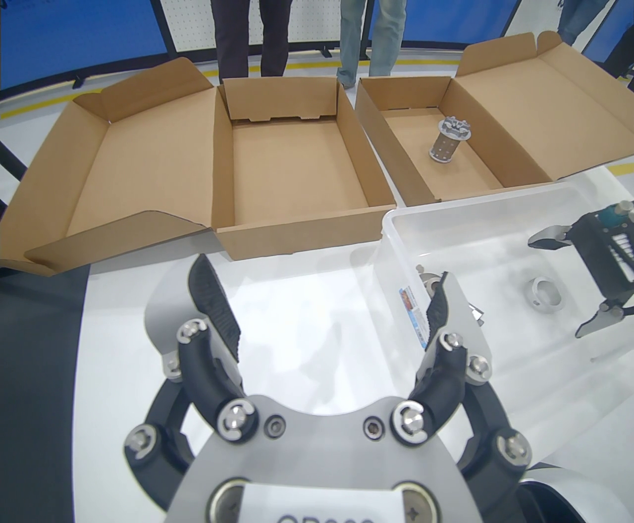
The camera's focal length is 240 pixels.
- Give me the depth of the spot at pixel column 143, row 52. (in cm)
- I'd estimate 130.6 centimeters.
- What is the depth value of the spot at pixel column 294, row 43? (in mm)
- Close to 1575 millimeters.
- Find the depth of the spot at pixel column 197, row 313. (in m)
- About 0.084 meters from the camera.
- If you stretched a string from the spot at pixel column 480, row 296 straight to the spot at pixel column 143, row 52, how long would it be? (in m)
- I'd say 2.068 meters.
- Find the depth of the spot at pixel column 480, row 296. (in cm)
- About 30.7 centimeters.
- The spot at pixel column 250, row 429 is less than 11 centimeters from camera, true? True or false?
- True.
